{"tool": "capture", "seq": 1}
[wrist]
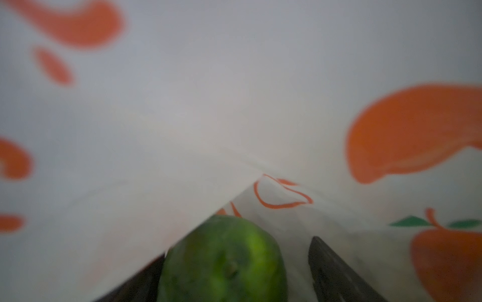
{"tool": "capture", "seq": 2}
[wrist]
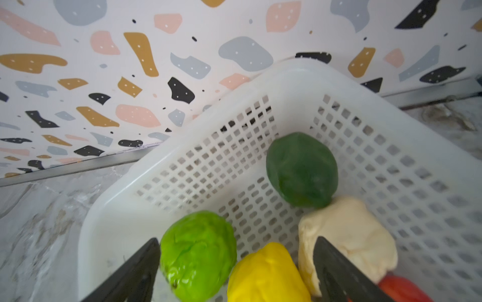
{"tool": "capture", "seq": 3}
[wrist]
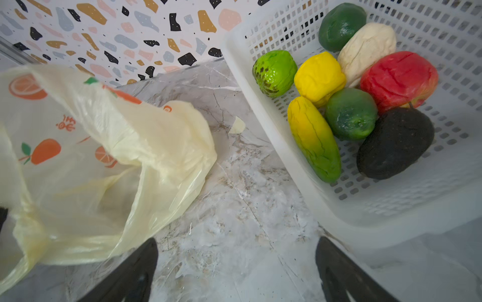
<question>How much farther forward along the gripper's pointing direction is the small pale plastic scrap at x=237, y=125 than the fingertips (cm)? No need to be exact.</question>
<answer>27 centimeters.</answer>
